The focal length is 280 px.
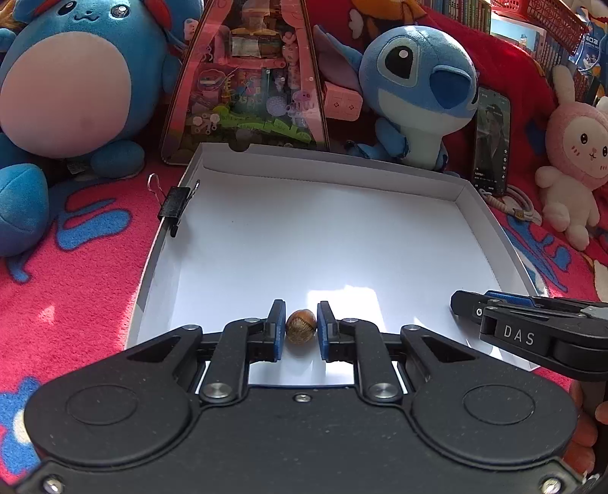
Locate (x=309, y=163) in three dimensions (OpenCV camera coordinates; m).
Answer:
(0.007, -0.073, 0.266)

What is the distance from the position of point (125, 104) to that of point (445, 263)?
1.054 feet

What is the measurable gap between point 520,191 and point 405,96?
0.294m

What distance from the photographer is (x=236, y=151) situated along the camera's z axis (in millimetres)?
253

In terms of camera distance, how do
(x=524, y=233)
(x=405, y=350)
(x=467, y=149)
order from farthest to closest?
1. (x=467, y=149)
2. (x=524, y=233)
3. (x=405, y=350)

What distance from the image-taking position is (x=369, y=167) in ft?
0.893

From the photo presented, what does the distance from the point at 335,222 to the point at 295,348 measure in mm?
119

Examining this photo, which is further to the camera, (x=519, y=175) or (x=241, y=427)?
(x=519, y=175)

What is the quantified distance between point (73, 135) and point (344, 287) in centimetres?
27.0

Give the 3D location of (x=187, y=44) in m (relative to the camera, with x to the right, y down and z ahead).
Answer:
(-0.107, -0.183, 0.203)

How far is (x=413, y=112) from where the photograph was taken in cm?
24.2

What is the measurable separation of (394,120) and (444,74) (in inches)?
2.97

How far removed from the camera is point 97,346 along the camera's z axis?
0.426 feet

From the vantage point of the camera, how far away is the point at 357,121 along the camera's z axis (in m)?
0.285

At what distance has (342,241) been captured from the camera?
22.8cm

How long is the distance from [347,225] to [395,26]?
0.260 m

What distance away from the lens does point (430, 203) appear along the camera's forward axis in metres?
0.292

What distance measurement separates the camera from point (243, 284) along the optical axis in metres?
0.183

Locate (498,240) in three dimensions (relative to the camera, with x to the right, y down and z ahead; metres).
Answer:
(0.199, 0.001, 0.238)

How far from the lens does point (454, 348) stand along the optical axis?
7.8cm

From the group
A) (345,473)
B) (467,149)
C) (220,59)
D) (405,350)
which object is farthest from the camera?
(467,149)

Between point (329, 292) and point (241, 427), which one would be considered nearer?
point (241, 427)

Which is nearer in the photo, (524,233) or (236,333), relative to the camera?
(236,333)
